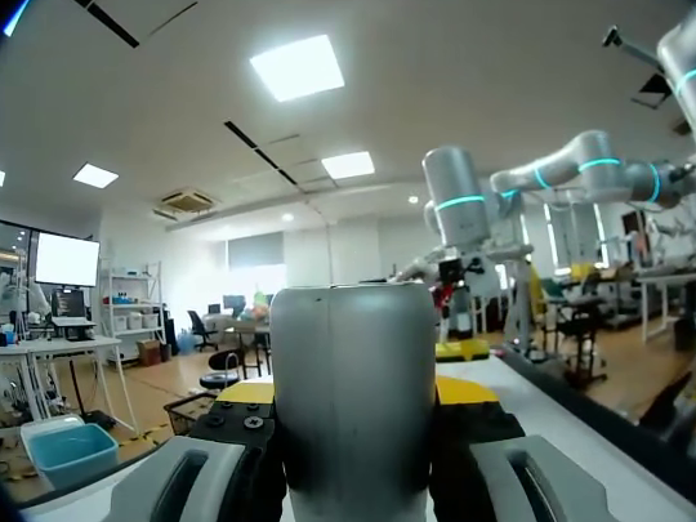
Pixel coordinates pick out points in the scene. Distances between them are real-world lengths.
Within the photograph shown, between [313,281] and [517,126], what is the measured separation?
4.25 meters

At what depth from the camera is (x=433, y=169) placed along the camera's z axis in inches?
18.60

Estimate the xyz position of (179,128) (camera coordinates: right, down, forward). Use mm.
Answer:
(-1666, -1291, 2075)

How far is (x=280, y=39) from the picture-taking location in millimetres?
1368

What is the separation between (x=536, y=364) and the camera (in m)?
1.61

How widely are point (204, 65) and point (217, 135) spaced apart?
1.01 m

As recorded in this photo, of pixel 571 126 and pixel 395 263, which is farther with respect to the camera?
pixel 395 263

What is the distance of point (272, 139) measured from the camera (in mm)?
2666

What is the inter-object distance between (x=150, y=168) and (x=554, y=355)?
4717 millimetres

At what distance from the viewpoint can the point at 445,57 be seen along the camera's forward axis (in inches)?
62.38

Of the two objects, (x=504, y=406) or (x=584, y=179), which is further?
(x=584, y=179)

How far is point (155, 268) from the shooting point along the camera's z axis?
4.24 meters

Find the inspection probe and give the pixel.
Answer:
[357, 395]

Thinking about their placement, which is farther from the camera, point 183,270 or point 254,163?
point 183,270

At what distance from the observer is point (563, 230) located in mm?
3678

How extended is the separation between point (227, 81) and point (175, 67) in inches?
18.44

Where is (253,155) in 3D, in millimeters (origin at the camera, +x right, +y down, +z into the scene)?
(-1120, -1233, 2901)

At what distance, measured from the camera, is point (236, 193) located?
155.78 inches
